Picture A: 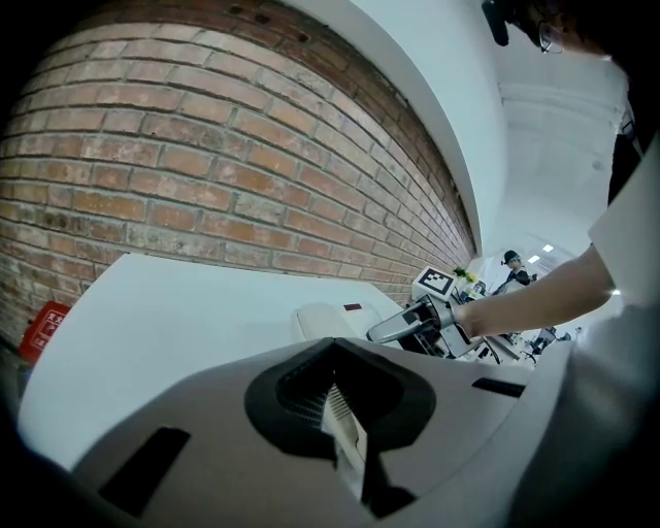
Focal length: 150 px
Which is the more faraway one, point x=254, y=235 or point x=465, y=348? Point x=254, y=235.
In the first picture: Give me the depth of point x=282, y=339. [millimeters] 237 mm.
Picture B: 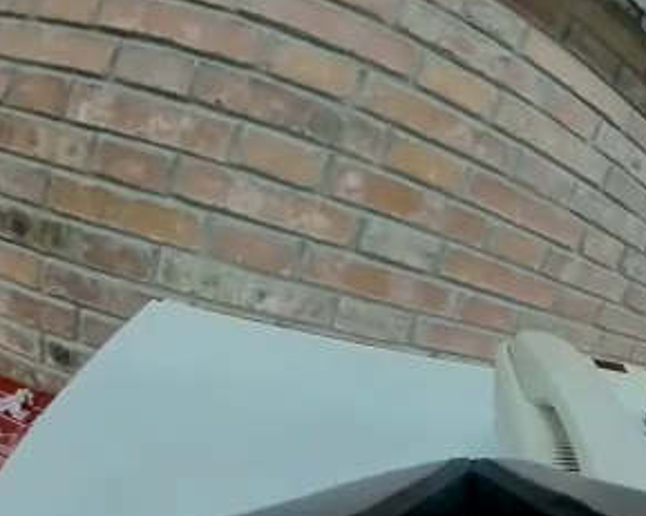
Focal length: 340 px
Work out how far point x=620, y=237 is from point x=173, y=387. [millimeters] 693 mm.
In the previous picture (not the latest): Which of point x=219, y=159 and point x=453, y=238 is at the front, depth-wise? Point x=219, y=159.
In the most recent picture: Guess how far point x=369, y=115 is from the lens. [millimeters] 413 mm.
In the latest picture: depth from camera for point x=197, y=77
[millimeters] 405 mm.
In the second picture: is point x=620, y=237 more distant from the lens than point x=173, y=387 Yes.
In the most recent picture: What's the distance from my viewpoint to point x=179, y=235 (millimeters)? 447 mm.
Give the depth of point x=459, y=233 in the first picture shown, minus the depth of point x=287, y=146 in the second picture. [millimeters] 674 mm.
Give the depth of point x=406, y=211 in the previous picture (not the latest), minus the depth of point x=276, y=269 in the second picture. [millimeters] 138 mm.
